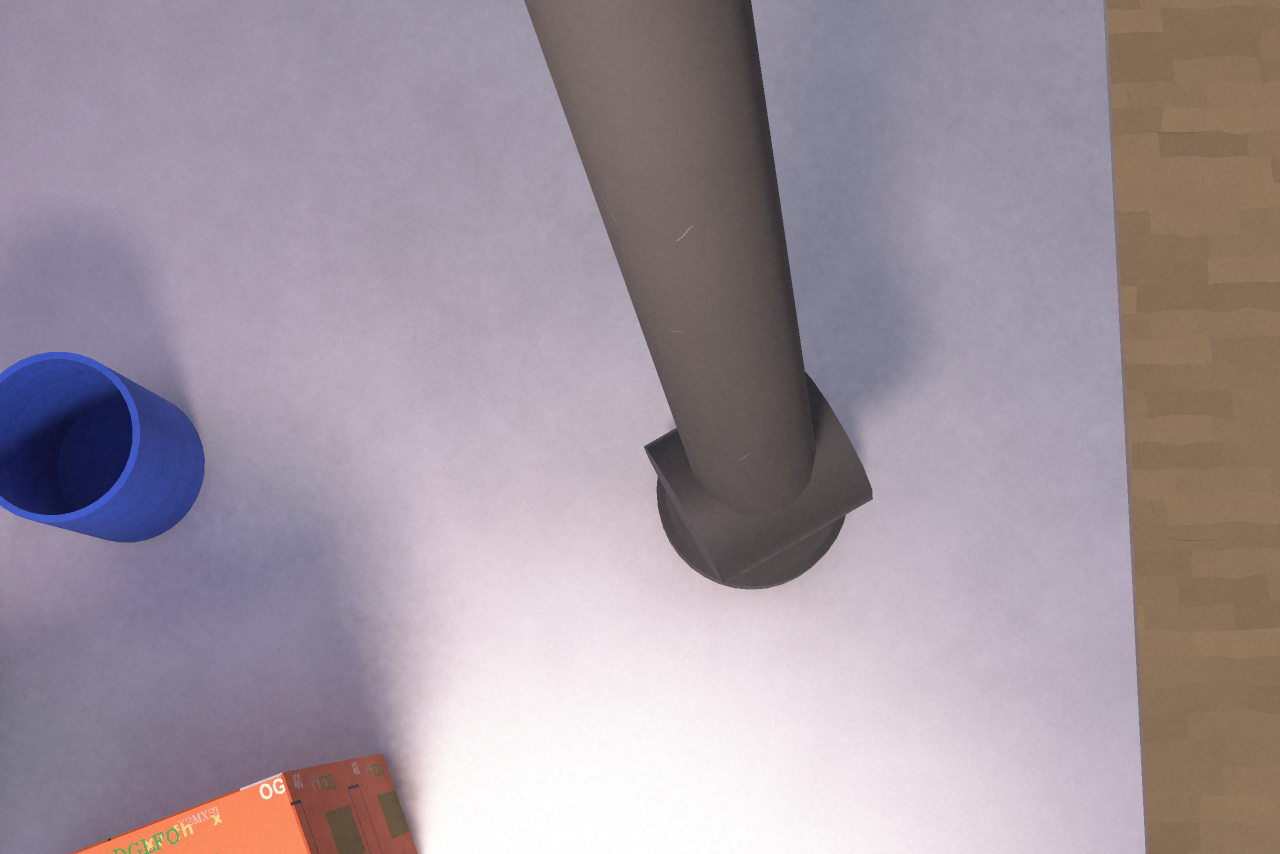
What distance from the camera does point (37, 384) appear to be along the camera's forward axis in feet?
2.665

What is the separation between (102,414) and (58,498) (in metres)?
0.044

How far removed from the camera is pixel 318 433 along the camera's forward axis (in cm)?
88.2

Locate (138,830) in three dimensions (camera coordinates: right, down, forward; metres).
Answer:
(-0.170, 0.136, 0.649)

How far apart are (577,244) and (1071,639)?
0.944 ft

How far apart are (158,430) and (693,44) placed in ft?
1.501

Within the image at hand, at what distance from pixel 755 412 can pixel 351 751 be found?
319 millimetres

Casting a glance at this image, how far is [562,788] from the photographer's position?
0.857 metres

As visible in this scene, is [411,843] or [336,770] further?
[411,843]

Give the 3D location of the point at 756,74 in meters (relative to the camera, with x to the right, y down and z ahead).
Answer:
(0.028, -0.084, 0.457)

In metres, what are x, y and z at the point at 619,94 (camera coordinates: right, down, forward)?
(-0.005, -0.074, 0.425)

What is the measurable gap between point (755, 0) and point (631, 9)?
0.530m

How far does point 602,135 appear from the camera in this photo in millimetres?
451

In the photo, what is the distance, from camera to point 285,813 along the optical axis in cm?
64.8

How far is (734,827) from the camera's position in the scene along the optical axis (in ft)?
2.797

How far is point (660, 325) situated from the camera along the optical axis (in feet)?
1.862

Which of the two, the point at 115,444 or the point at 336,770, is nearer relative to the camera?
the point at 336,770

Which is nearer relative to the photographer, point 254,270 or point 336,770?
point 336,770

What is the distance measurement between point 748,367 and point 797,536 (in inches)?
7.16

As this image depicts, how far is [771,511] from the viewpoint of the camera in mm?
745

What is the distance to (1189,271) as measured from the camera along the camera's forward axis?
1802 mm
